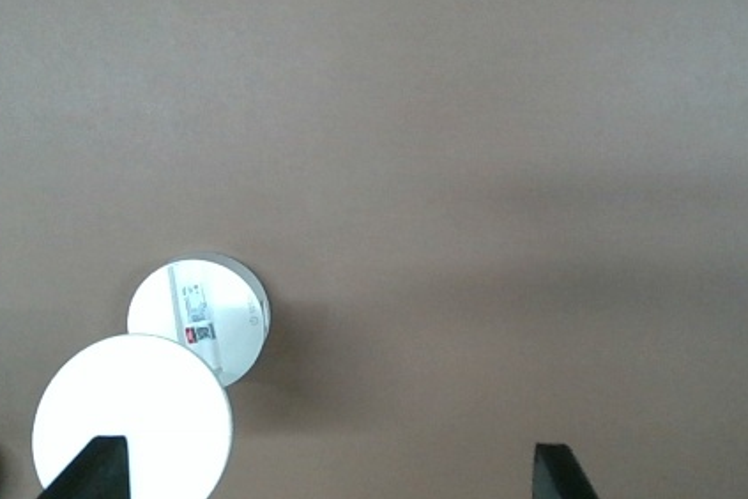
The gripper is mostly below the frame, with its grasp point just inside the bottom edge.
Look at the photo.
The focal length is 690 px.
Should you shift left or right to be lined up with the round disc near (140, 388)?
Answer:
left
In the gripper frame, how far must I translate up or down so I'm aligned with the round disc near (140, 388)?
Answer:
5.8 cm down
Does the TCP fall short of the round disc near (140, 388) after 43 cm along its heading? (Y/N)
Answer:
N
